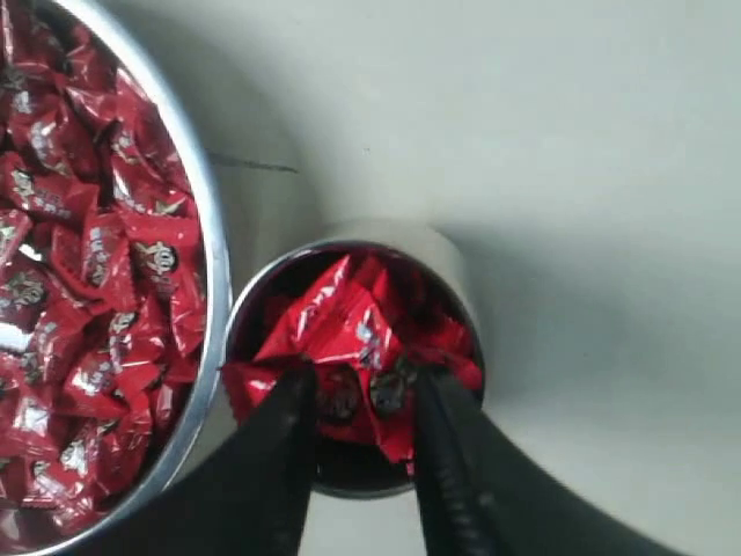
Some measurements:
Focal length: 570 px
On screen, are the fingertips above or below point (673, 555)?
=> Above.
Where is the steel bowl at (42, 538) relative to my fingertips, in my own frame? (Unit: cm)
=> 12.3 cm left / 10.6 cm down / 6.7 cm forward.
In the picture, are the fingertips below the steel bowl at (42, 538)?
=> No.
